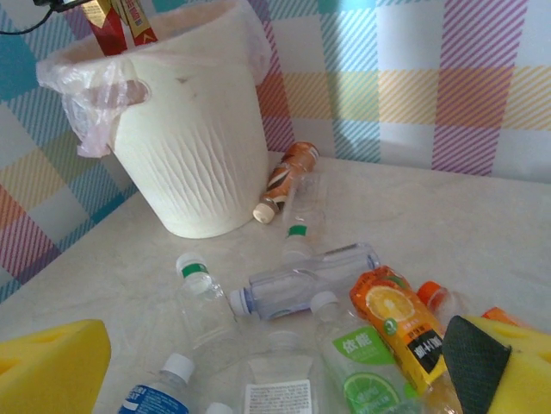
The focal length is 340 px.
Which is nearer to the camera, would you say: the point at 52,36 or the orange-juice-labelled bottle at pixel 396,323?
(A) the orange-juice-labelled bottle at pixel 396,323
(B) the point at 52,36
(A)

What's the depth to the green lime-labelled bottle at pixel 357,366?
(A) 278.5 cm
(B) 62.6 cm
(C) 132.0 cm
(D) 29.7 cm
(D)

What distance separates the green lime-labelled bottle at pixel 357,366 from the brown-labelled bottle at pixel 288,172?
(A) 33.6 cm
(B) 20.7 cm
(A)

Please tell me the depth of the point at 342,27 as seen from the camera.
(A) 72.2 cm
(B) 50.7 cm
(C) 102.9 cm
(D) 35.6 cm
(B)

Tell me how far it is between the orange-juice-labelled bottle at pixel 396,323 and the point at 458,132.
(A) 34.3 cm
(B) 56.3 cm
(A)

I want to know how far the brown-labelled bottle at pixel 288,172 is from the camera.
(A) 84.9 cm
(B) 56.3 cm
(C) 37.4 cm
(B)

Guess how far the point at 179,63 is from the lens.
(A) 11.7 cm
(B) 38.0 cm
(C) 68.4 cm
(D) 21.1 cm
(B)

